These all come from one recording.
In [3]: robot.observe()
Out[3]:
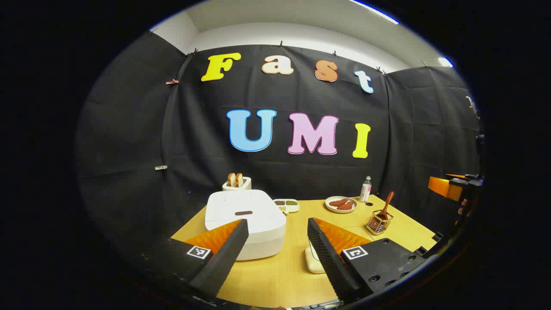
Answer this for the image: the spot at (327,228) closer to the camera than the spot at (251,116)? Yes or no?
yes
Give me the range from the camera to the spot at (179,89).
0.732 m
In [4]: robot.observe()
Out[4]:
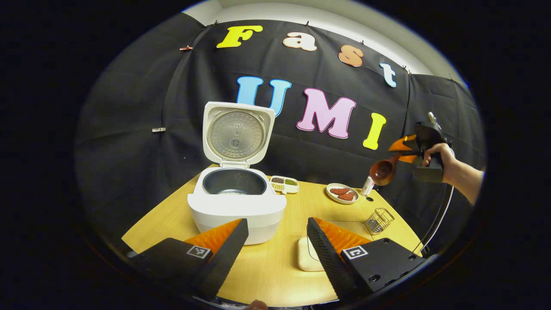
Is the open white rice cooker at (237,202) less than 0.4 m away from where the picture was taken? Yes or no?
yes
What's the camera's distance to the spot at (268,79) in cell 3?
0.823 m
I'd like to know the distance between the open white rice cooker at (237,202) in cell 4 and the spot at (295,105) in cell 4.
0.702 m
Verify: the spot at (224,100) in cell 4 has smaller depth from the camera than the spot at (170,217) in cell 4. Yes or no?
no
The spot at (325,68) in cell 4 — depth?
0.670 m
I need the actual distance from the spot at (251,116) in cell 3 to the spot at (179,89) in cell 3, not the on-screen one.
0.658 m
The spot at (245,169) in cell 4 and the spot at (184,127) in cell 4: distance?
0.614 m
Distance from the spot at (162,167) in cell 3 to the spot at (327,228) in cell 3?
1.055 m
